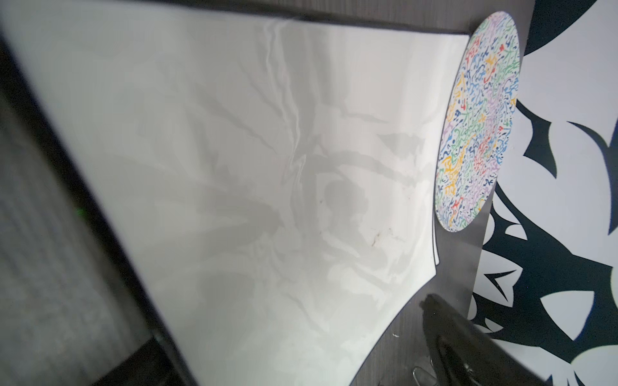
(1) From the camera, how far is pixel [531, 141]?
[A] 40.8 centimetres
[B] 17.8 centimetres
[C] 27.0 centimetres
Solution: [A] 40.8 centimetres
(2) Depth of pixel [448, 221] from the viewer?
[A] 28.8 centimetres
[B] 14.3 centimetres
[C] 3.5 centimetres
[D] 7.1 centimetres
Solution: [A] 28.8 centimetres
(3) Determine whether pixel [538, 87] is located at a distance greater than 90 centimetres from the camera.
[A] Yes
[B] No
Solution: [B] No
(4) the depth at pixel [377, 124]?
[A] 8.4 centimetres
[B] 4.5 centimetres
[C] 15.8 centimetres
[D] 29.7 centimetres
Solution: [C] 15.8 centimetres
